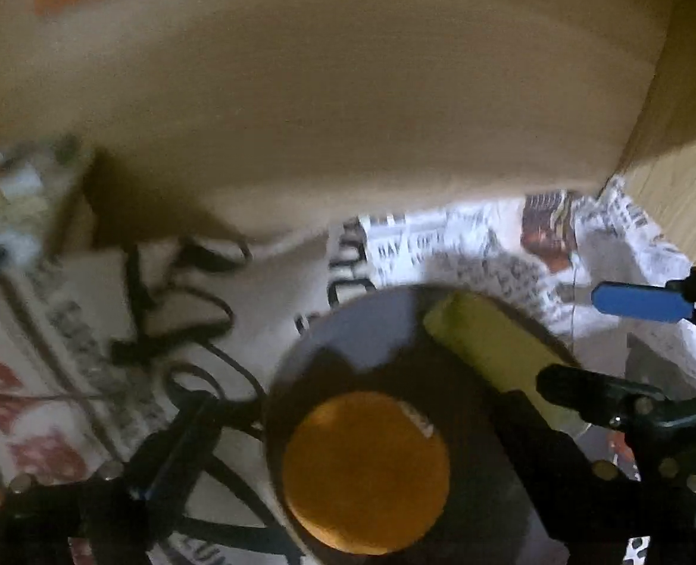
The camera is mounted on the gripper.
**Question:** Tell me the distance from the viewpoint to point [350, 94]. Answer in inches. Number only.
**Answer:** 7.9

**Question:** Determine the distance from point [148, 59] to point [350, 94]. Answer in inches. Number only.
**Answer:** 4.7

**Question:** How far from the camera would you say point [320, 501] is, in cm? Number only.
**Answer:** 10.9

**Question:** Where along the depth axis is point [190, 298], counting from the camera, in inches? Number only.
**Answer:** 6.5

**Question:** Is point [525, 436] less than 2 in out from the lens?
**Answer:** no

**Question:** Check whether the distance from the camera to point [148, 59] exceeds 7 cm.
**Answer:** yes

